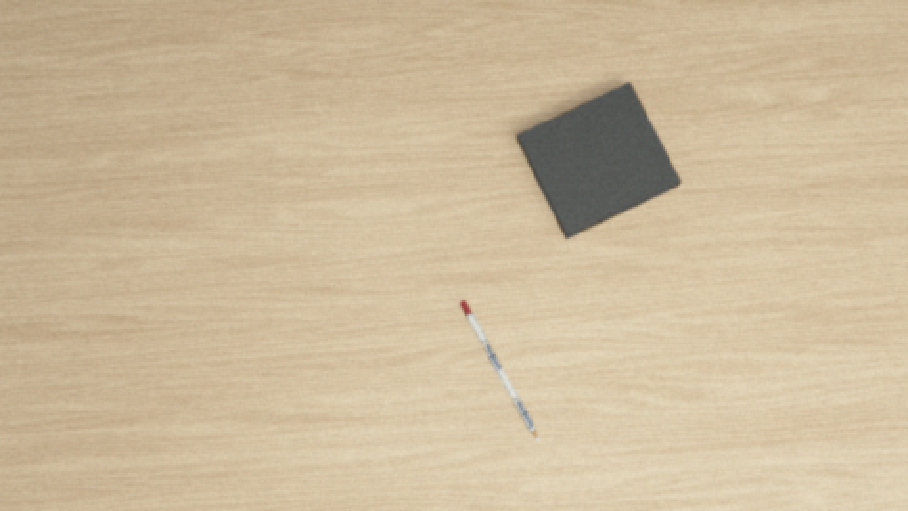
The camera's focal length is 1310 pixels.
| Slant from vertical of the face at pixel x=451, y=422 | 90° |
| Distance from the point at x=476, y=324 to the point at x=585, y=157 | 18 cm |
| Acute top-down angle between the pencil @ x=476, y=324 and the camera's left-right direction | 62° |
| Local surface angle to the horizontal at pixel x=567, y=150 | 0° |
